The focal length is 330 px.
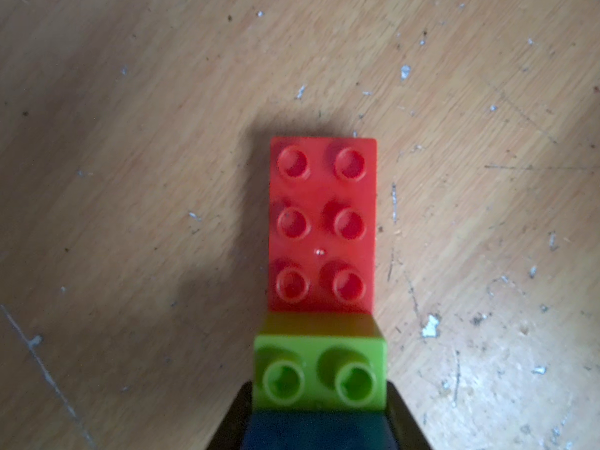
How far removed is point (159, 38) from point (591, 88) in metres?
0.15

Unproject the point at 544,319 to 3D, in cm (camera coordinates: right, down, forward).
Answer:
(8.4, 3.0, 11.4)

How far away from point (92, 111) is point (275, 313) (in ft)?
0.30

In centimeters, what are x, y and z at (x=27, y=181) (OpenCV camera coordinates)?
(-9.5, -1.4, 12.0)

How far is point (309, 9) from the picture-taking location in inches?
4.39

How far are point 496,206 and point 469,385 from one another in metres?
0.06

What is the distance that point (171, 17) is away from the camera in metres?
0.11

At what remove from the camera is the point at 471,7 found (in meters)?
0.11

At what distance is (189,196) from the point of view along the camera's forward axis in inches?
4.61

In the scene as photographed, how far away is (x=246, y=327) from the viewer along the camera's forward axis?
11.9 cm

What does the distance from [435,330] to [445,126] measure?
66 mm

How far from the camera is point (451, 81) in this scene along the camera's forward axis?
0.363 ft

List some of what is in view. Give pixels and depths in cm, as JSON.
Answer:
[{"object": "lime green brick", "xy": [320, 378], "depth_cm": 8.2}, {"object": "red six-stud brick", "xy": [320, 221], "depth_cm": 9.6}]

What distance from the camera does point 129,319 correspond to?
121mm

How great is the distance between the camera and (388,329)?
0.384 ft
